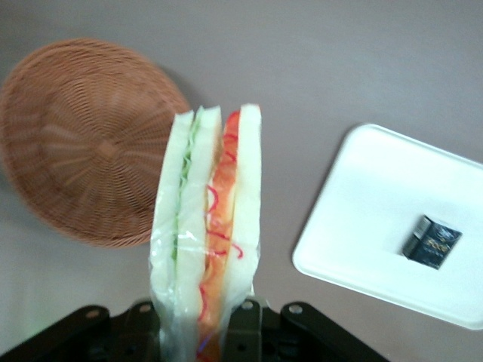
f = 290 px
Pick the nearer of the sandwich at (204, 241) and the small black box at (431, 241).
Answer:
the sandwich
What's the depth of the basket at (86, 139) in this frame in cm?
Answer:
about 44.2 cm
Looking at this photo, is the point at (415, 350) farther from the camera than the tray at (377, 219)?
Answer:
yes
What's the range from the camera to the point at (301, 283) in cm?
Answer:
about 51.3 cm
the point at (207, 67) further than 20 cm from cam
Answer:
yes
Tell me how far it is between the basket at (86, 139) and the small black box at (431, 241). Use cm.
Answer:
about 55.0 cm
